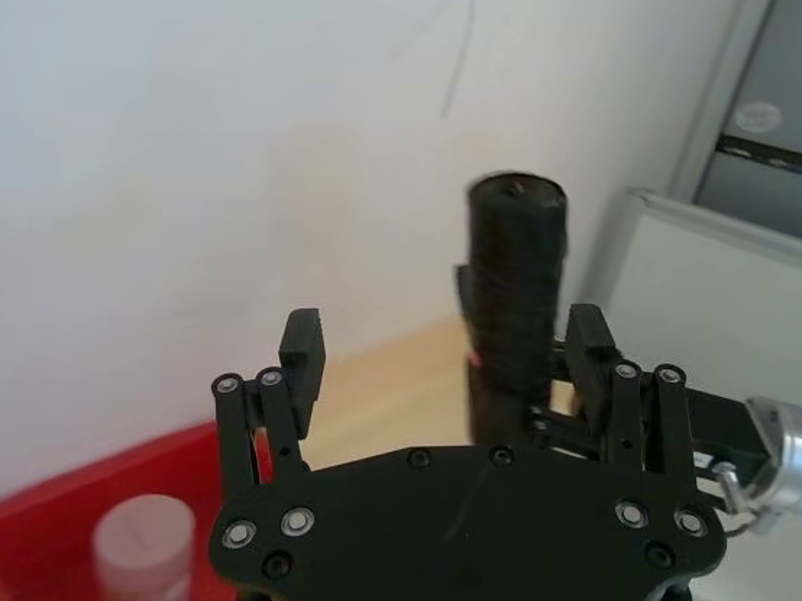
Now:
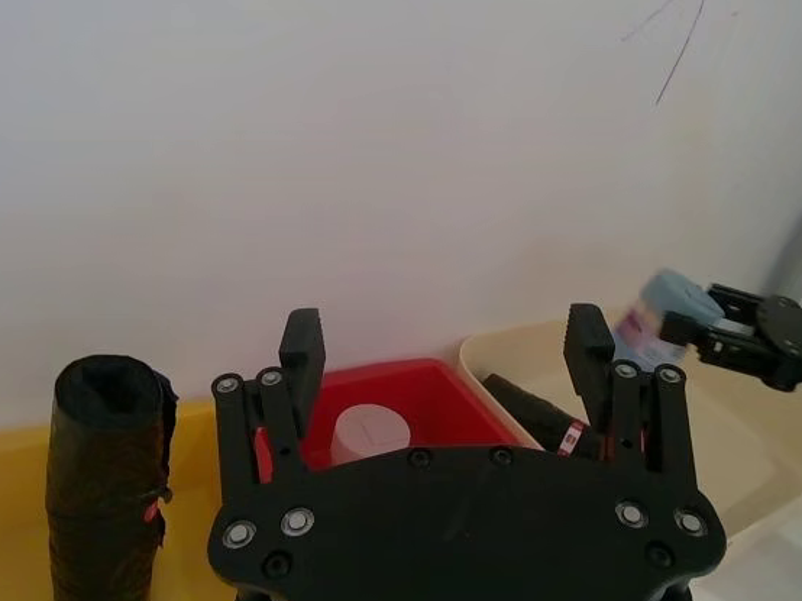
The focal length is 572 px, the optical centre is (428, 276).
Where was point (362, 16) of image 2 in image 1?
[42, 47]
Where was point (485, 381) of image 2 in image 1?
hidden
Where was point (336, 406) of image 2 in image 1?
[111, 498]
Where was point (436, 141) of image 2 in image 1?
[184, 182]
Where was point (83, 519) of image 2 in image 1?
out of view
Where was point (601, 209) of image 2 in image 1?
[403, 227]
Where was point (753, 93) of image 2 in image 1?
[540, 96]
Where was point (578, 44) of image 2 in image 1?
[341, 61]
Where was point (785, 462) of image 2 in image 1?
hidden
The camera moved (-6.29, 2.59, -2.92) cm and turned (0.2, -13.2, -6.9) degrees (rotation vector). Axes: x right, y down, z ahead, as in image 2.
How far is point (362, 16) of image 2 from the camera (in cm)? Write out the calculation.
Same point in image 1: (42, 47)
Lens distortion: small
Corrected for the turn = (42, 47) rotated by (-0.2, 13.2, 6.9) degrees = (236, 42)
Parallax in x = 236 - 362 = -126 px
Pixels from centre = 236 - 428 = -192 px
Depth = (focal length × move right - pixels from centre × move ahead) / parallax = (572 × (-6.29) - (-192) × (-2.92)) / (-126) = (-3597.88 - 560.64) / (-126) = -4158.52 / (-126) = 33.0 cm
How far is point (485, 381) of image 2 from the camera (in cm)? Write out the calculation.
Same point in image 1: hidden, so can't triangulate
Depth ≈ 54.1 cm
